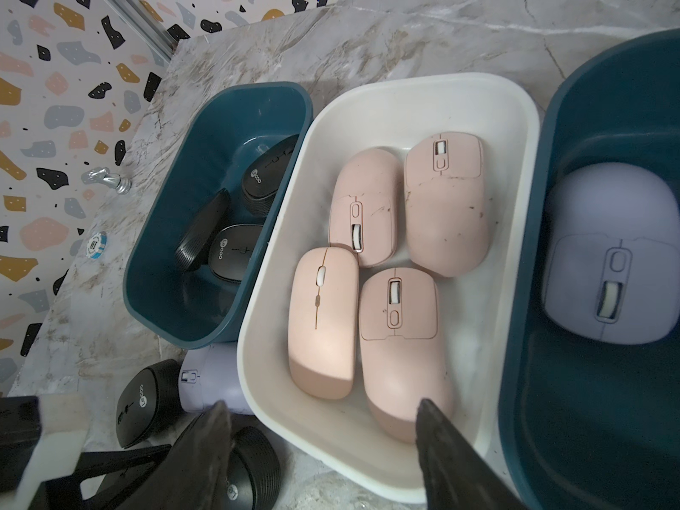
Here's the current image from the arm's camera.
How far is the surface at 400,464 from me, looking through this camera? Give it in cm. ~16.4 cm
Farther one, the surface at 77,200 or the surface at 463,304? the surface at 77,200
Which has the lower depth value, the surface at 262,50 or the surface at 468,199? the surface at 468,199
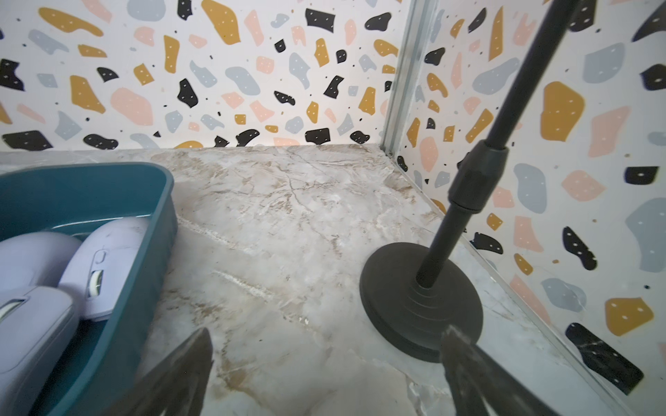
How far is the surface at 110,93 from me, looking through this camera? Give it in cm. ~38.6 cm
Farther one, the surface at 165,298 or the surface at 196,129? the surface at 196,129
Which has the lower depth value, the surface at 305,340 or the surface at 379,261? the surface at 305,340
